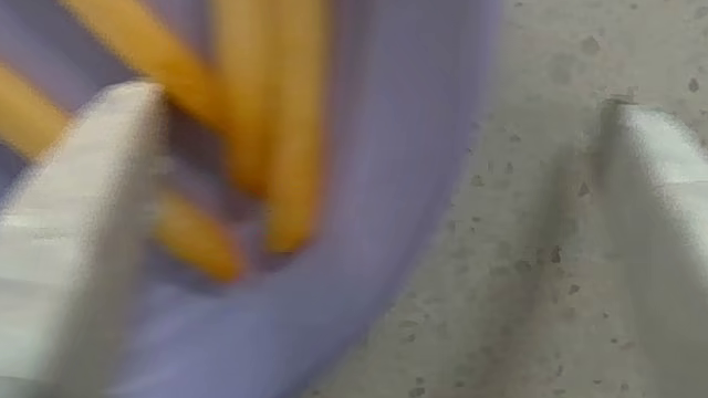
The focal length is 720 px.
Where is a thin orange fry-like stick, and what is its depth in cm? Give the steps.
Location: (297, 11)
Opposite edges: (273, 1), (328, 0)
Span in the image = √((328 − 273)² + (1 − 0)²) = 55 px
Real span ≈ 1.0 cm
Depth = focal length × real span / span in the image = 720 × 1.0 / 55 = 13.1 cm
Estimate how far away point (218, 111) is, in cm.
13.2
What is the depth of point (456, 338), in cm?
16.4
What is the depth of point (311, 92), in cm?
13.1
